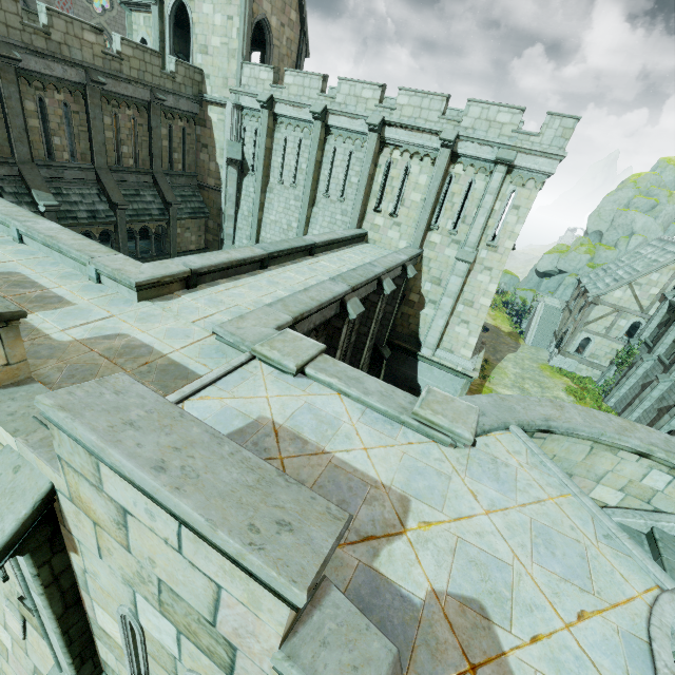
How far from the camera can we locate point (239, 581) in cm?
208

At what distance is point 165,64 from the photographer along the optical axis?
68.3 feet

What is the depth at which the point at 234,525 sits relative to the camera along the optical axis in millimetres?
2006

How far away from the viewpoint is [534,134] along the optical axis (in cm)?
1397

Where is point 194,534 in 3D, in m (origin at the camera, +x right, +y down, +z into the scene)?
(-0.87, 1.20, 2.05)

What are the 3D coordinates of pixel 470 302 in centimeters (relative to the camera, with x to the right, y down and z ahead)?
(690, -183, 1745)

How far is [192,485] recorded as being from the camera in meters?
2.18

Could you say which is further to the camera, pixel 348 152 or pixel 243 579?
pixel 348 152

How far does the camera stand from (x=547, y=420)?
20.8 feet

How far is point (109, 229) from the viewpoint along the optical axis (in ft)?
58.4

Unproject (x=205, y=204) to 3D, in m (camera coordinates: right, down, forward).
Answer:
(-9.06, -9.14, 23.11)

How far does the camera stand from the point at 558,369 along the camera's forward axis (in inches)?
1278

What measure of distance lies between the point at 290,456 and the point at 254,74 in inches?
850

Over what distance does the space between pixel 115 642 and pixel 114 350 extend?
4.24 m

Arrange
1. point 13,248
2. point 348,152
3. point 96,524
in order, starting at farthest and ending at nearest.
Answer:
point 348,152 → point 13,248 → point 96,524

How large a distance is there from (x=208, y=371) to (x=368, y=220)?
14.9 meters

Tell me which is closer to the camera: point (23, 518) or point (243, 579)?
point (243, 579)

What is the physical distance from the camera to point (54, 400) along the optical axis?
2.51 metres

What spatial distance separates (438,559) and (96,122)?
21870mm

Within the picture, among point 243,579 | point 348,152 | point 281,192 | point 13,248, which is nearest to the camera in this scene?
point 243,579

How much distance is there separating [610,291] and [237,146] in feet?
105

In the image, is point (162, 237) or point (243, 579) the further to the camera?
point (162, 237)

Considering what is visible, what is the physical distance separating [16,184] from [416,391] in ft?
71.1
